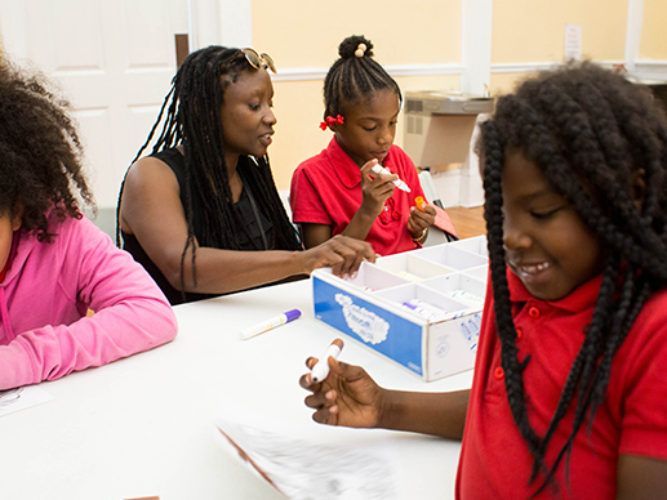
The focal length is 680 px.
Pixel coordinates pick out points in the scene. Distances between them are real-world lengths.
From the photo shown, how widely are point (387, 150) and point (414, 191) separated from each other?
184 millimetres

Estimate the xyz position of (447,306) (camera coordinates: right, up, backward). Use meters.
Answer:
(0.20, -0.10, -1.21)

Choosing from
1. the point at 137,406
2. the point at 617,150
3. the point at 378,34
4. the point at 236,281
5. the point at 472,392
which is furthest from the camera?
the point at 378,34

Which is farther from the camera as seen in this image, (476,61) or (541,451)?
(476,61)

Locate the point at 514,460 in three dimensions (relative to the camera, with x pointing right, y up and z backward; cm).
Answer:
(20, -23, -74)

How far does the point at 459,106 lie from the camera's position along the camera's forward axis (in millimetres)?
4408

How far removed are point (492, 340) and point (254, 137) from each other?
110 centimetres

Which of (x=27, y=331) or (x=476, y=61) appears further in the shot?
(x=476, y=61)

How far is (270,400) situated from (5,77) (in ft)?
2.48

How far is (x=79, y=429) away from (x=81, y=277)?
428mm

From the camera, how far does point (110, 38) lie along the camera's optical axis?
3.61 meters

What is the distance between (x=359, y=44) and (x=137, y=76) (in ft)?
6.78

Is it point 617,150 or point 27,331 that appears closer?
point 617,150

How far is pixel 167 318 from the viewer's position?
1.25m

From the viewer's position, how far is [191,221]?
65.1 inches

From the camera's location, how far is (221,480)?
0.84 meters

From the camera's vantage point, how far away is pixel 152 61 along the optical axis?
3761mm

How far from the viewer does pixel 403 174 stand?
6.83 ft

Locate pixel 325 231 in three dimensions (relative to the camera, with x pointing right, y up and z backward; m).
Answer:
(-0.02, 0.05, -1.96)

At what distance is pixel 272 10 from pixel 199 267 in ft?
9.38

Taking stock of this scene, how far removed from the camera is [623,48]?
5.70 m

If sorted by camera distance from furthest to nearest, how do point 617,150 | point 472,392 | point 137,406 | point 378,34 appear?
point 378,34
point 137,406
point 472,392
point 617,150

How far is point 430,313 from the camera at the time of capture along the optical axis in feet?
3.81
